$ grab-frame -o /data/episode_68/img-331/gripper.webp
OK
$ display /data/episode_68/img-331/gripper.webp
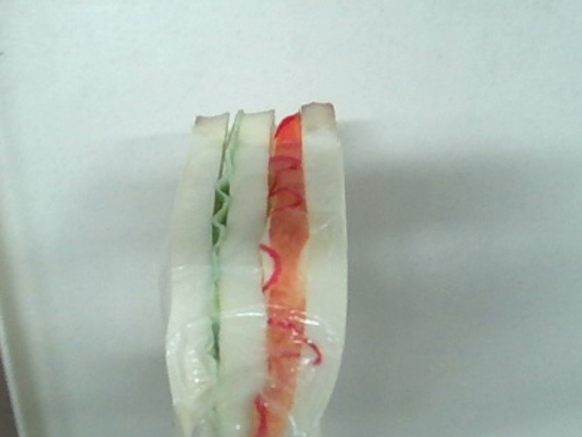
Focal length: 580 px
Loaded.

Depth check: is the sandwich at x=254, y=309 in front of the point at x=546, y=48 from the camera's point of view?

Yes

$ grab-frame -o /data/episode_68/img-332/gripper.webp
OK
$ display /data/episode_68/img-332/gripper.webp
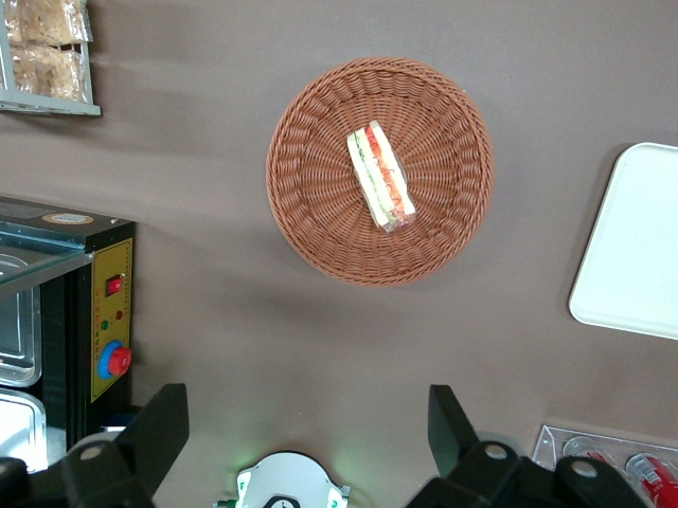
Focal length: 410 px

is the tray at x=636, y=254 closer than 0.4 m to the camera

No

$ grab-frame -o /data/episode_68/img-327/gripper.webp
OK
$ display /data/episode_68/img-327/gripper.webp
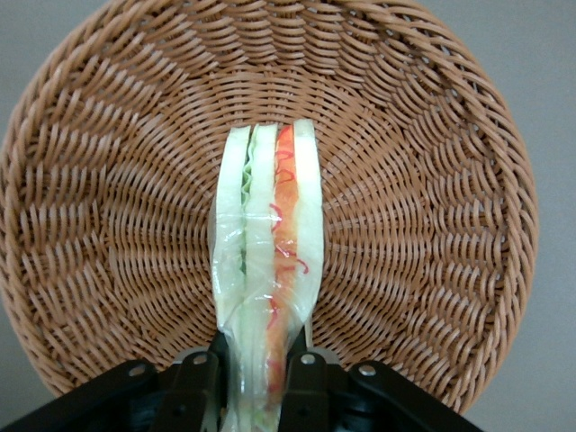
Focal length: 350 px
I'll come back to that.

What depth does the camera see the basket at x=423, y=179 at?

The range from the camera to the basket at x=423, y=179 is 0.221 m.

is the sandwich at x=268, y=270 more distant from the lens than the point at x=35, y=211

No

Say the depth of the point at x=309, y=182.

From the lens, the point at x=309, y=182 is about 0.161 m away.

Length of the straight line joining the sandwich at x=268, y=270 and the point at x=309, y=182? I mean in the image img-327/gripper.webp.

A string stretched from the sandwich at x=268, y=270 to the point at x=309, y=182 would measure 0.045 m.

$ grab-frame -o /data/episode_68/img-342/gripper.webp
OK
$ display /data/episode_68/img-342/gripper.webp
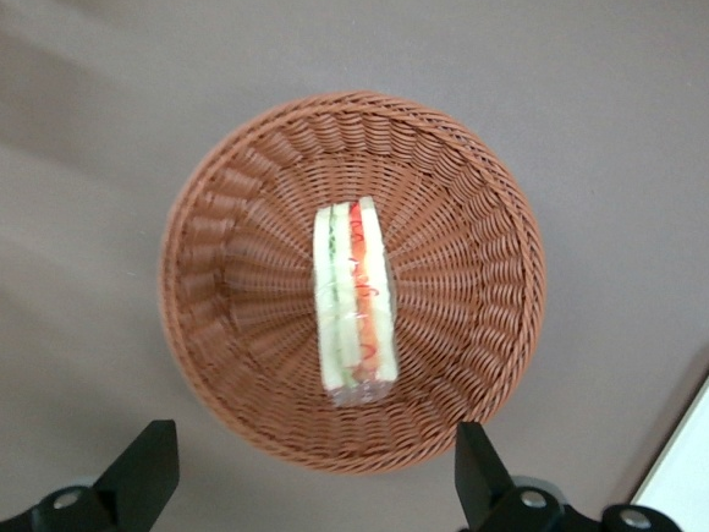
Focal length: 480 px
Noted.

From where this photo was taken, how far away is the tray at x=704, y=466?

The tray at x=704, y=466 appears at a camera distance of 0.418 m.

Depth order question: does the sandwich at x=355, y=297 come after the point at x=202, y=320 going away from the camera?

No

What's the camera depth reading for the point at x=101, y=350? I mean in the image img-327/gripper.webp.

From where the picture was taken, the point at x=101, y=350 is about 0.223 m away.

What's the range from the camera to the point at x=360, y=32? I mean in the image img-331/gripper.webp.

The point at x=360, y=32 has a depth from the camera of 0.234 m.

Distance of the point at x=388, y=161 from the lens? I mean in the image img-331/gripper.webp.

Along the camera's viewing axis, the point at x=388, y=161 is 0.245 m out.

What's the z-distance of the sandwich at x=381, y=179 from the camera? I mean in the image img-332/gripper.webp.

The range from the camera to the sandwich at x=381, y=179 is 0.490 m.

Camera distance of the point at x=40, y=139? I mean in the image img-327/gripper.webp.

The point at x=40, y=139 appears at a camera distance of 0.188 m.

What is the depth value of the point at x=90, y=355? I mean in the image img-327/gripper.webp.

From the lens, the point at x=90, y=355 is about 0.218 m away.

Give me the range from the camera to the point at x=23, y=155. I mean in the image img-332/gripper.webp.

Seen from the camera, the point at x=23, y=155 lies at a depth of 0.616 m.

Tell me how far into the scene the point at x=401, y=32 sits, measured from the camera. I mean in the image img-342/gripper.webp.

The camera depth at the point at x=401, y=32 is 0.389 m.

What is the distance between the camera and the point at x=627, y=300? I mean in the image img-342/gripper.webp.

Measured from the camera, the point at x=627, y=300 is 0.407 m away.

